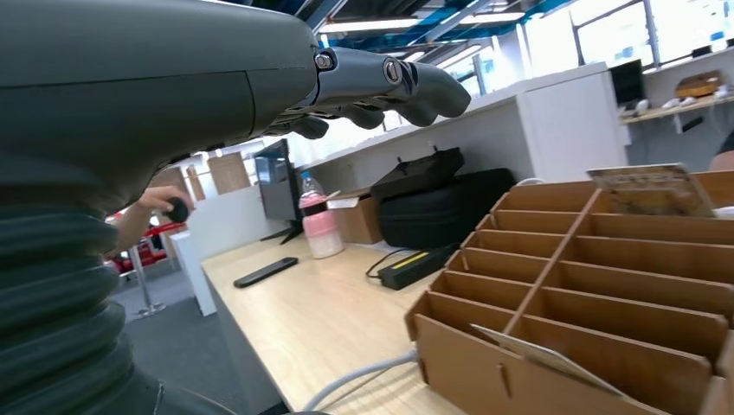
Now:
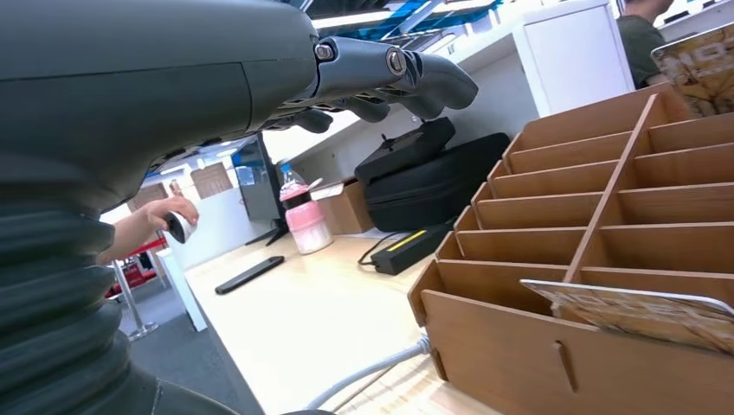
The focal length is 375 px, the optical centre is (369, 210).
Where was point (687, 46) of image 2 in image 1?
[607, 173]
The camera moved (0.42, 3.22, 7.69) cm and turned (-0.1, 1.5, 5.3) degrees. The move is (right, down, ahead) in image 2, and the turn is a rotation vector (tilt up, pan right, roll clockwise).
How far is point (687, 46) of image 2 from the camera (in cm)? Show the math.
In image 1: (607, 173)
Lens distortion: small
Without the rotation = (607, 173) rotated by (0.1, -1.5, -5.3) degrees = (589, 152)
Parallax in y = 152 - 46 = 106 px
Pixels from centre = 152 - 210 = -58 px
Depth = (focal length * move down - pixels from centre * move ahead) / parallax = (375 * 3.22 - (-58) * 7.69) / 106 = (1207.5 - (-446.02)) / 106 = 1653.52 / 106 = 15.6 cm
